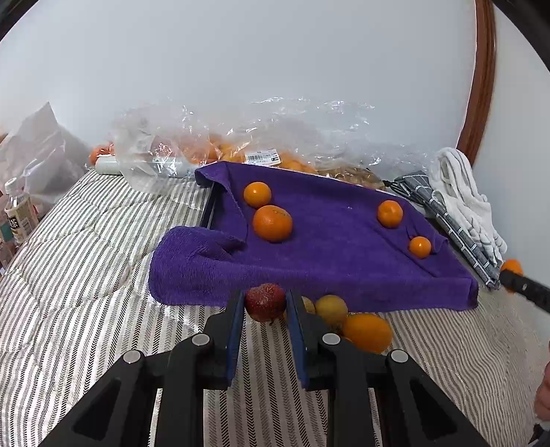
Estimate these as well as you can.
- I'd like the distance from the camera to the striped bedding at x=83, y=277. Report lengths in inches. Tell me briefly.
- The depth of the striped bedding at x=83, y=277 is 5.7 inches.
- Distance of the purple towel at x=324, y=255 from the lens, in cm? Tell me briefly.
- The purple towel at x=324, y=255 is at a depth of 23.6 centimeters.
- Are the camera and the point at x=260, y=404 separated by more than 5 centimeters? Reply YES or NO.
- YES
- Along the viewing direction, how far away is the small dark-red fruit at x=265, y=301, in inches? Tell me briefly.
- From the viewpoint of this photo, the small dark-red fruit at x=265, y=301 is 4.4 inches away.
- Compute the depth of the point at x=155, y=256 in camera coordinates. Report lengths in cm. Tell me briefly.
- The range from the camera to the point at x=155, y=256 is 15.1 centimeters.
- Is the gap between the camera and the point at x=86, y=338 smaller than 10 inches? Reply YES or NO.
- YES
